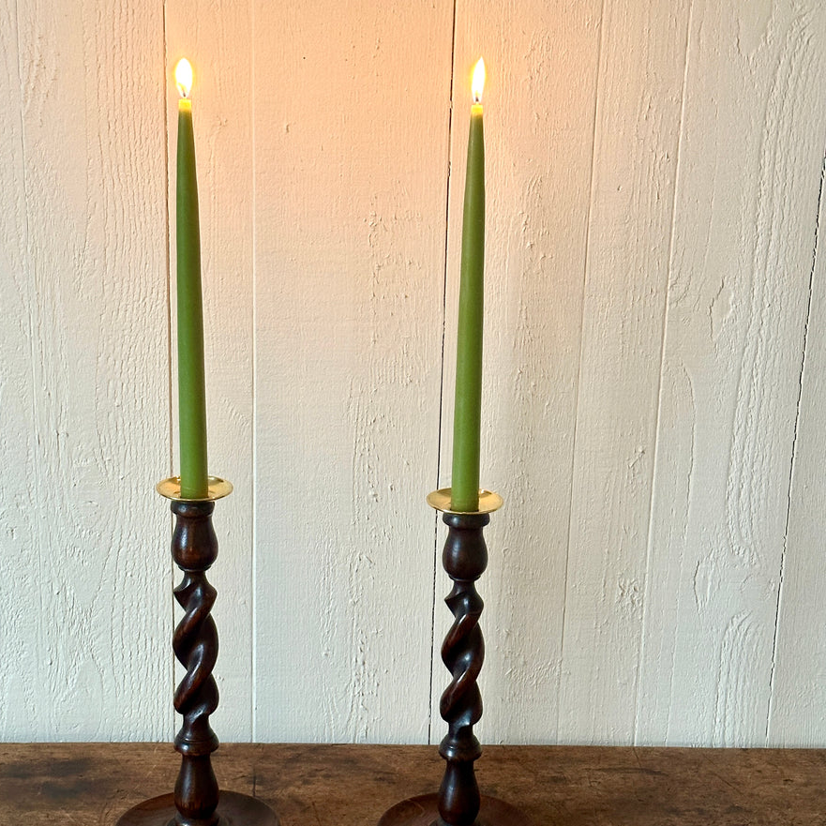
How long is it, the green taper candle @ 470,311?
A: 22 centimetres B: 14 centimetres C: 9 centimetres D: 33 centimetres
D
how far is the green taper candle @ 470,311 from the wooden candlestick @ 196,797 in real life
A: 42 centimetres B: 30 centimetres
A
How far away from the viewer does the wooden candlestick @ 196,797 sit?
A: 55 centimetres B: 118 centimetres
B
